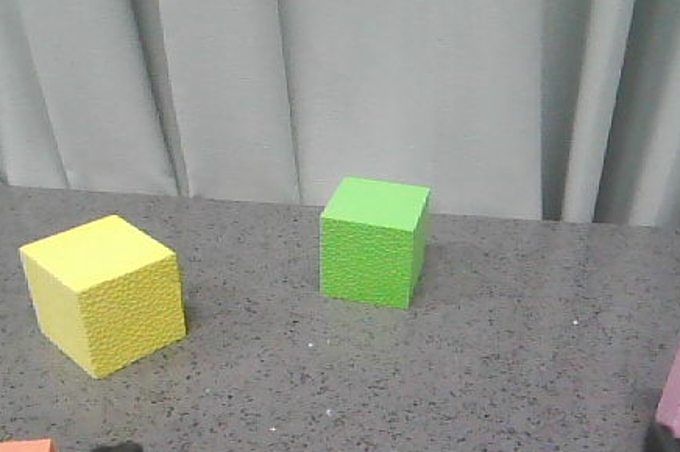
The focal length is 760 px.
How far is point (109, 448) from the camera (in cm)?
9.8
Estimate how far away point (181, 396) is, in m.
0.424
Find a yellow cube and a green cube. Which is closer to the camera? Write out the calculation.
Yellow cube: pixel (102, 278), depth ≈ 40.8 cm
Green cube: pixel (376, 222), depth ≈ 47.5 cm
Comparison: 40.8 < 47.5
Closer: yellow cube
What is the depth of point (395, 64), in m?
0.559
